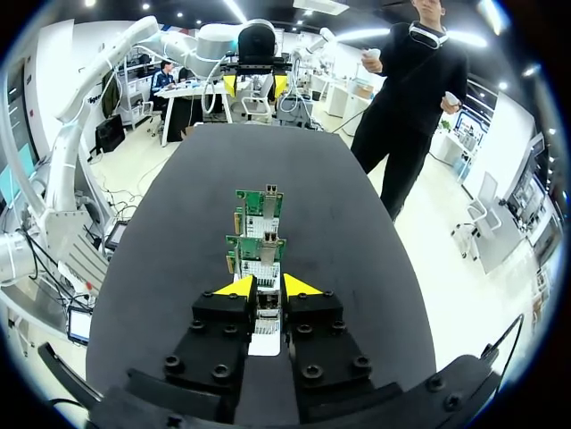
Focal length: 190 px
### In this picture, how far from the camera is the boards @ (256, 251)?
210 mm

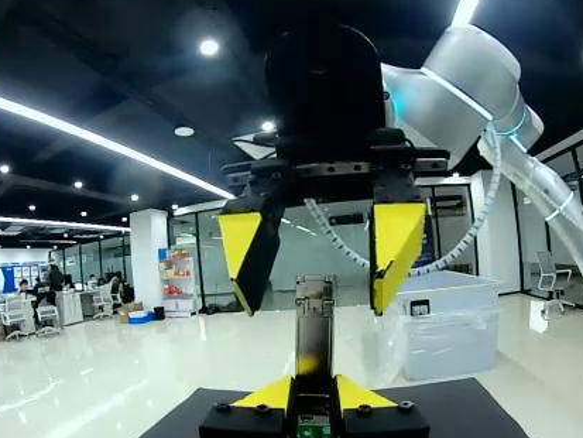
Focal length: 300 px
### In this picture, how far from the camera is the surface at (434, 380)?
1909 mm

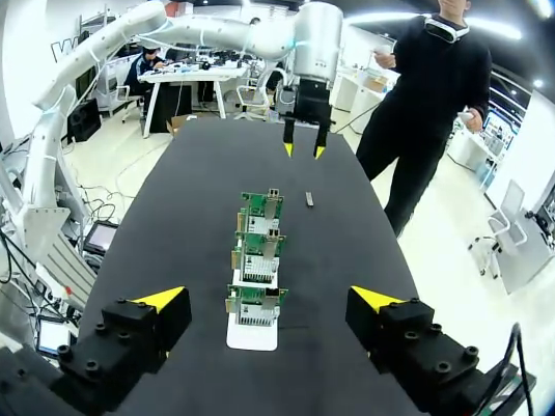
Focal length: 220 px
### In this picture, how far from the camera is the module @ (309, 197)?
556 mm

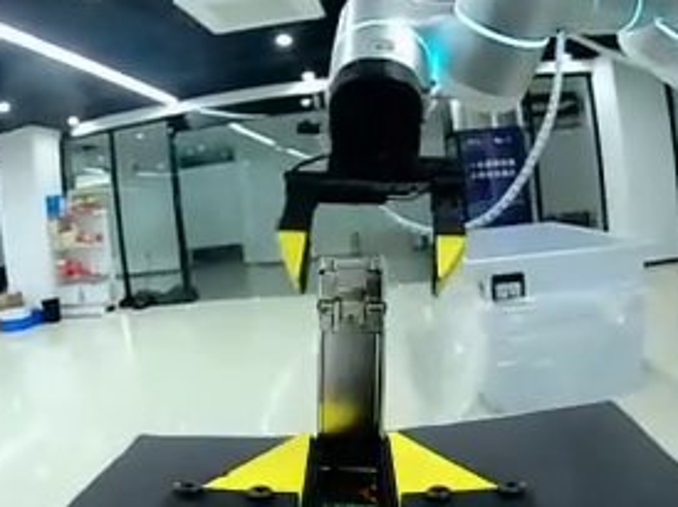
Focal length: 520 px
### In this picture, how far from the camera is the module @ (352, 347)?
125 mm

